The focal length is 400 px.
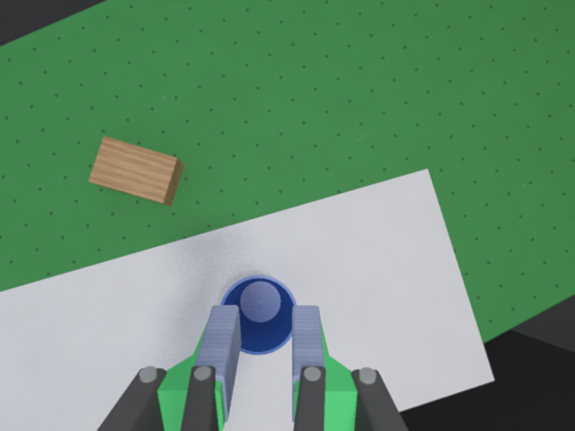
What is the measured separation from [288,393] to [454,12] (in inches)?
20.65

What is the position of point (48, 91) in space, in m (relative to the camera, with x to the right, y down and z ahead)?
(-0.292, -0.152, 0.493)

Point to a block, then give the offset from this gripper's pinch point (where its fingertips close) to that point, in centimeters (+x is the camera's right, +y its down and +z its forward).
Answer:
[137, 171], offset (-16.0, -9.0, 30.6)

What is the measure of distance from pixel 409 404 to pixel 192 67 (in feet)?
1.608

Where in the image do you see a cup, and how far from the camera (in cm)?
(261, 312), 48.2 cm

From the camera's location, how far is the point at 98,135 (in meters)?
0.492

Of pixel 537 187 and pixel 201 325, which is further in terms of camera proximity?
pixel 537 187

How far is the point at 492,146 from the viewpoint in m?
0.514

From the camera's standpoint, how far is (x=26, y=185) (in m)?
0.484

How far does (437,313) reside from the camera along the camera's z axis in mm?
496

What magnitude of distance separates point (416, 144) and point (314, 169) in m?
0.133

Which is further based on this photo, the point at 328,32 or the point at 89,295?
the point at 328,32

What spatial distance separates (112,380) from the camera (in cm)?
47.3

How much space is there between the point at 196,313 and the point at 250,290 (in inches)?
2.76

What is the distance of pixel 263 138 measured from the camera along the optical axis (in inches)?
19.74

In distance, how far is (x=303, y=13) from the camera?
1.690 feet

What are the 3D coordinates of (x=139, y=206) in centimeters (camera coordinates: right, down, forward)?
(-17.9, -1.1, 48.9)

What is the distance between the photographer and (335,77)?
511mm
